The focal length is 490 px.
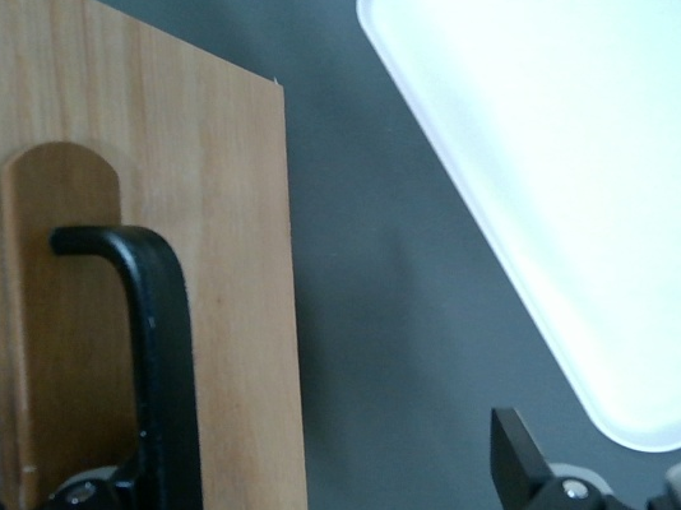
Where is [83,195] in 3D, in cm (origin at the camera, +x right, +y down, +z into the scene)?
(-7.2, -1.7, 14.2)

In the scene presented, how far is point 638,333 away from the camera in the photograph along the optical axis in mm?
299

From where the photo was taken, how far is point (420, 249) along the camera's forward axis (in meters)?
0.364

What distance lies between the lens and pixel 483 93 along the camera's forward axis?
0.333 meters

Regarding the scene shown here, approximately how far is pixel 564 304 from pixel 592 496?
0.820 feet

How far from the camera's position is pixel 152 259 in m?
0.121

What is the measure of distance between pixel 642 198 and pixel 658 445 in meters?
0.157

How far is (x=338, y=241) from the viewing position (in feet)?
1.301

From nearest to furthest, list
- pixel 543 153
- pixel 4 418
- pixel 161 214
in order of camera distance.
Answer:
pixel 4 418 → pixel 161 214 → pixel 543 153

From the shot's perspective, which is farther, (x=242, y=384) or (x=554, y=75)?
(x=554, y=75)

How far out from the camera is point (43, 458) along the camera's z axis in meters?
0.128

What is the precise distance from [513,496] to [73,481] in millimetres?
98

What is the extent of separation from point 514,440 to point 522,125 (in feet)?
0.849

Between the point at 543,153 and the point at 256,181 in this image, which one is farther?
the point at 543,153

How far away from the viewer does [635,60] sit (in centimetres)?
28.8

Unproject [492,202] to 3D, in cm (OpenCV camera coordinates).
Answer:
(10.6, -3.7, 33.6)

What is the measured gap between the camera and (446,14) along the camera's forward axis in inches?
13.44

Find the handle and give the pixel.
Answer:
[163,362]
